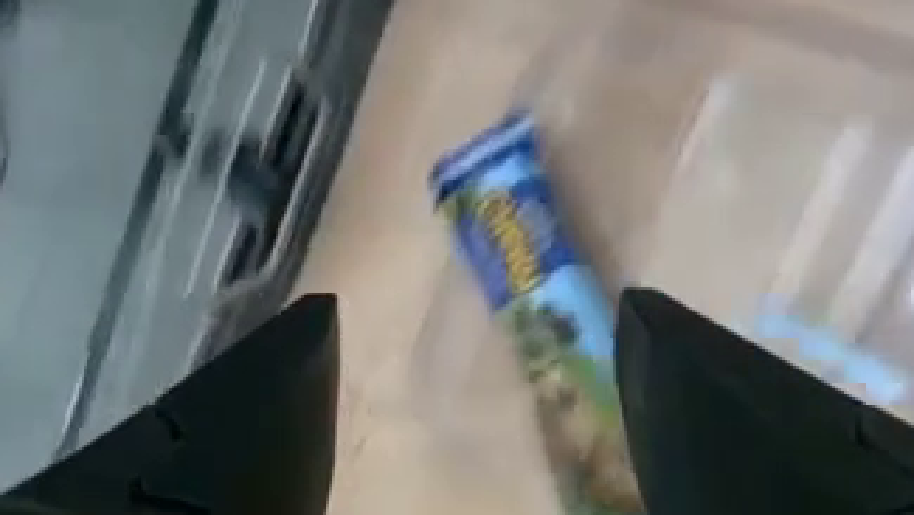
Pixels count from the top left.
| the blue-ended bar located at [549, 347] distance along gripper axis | 13.1 cm |
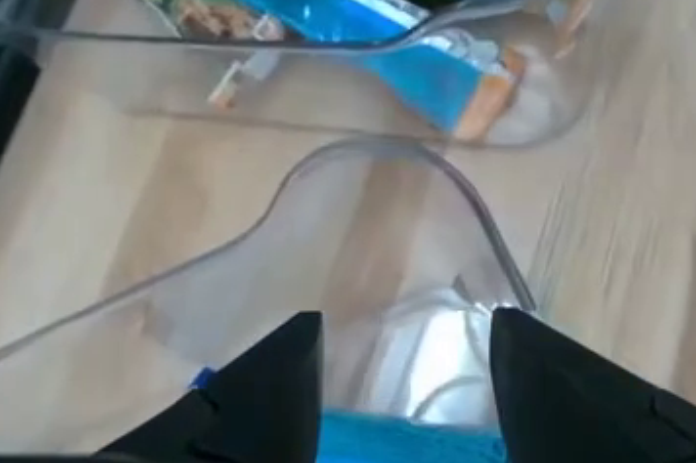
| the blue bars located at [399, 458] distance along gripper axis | 6.7 cm |
